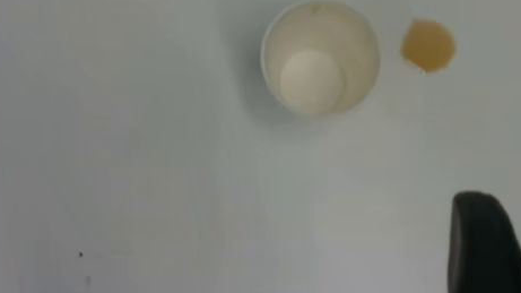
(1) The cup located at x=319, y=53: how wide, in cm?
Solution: Close to 9.6 cm.
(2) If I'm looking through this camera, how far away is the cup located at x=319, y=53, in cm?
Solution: About 61.4 cm.
